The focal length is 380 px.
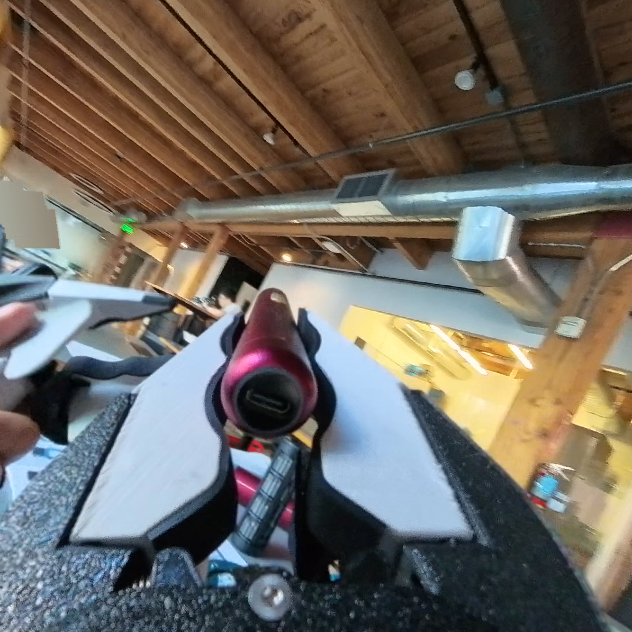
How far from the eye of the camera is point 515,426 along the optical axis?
257.5cm

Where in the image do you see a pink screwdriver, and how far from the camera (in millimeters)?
[266,370], 82 millimeters

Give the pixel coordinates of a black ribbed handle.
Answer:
[266,489]

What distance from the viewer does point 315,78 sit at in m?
3.708

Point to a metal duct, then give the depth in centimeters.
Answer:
(510, 193), 293.5 centimeters

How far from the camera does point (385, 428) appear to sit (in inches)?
3.28

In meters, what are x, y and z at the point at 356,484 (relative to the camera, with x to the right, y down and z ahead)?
(0.007, 0.032, 0.069)

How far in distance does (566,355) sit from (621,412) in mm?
2499

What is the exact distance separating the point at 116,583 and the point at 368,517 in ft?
0.135

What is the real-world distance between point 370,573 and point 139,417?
57 mm

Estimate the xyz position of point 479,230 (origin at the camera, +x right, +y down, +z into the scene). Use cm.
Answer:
(120.2, -60.9, 311.5)

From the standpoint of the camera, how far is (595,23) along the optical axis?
95.75 inches

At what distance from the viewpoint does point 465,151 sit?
3694mm

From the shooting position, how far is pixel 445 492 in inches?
2.75

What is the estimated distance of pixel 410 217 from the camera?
145.00 inches

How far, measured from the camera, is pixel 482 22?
8.743 ft

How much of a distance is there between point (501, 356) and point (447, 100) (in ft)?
9.070
